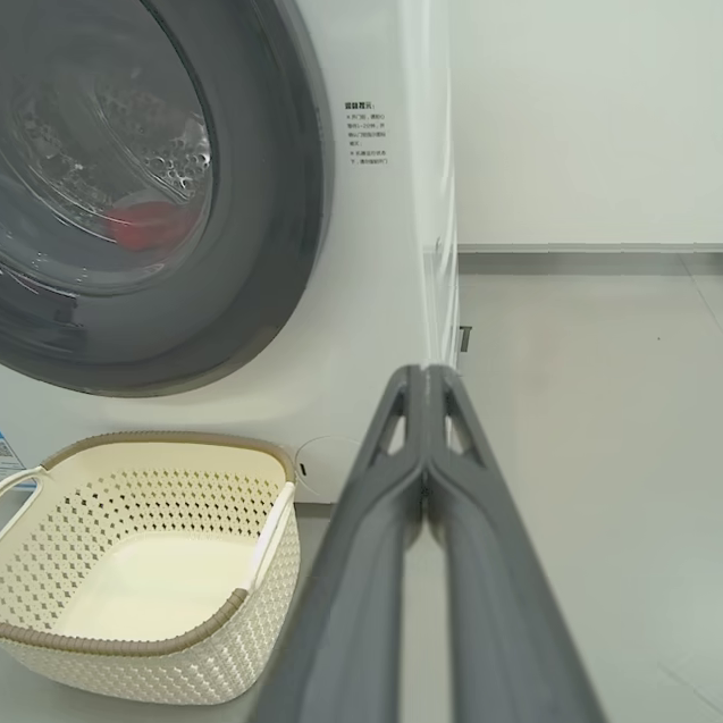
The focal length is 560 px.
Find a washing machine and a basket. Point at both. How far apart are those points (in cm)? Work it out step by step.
Washing machine: at (112, 111), depth: about 45.6 cm
Basket: at (127, 585), depth: about 56.1 cm
Offset in the image plane: about 44.3 cm
Depth offset = 56.1 - 45.6 = 10.5 cm
Total distance = sqrt(offset in the image plane^2 + depth offset^2) = sqrt(44.3^2 + 10.5^2) = 45.5 cm
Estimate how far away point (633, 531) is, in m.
0.574
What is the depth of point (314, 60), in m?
0.356
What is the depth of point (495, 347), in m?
0.871
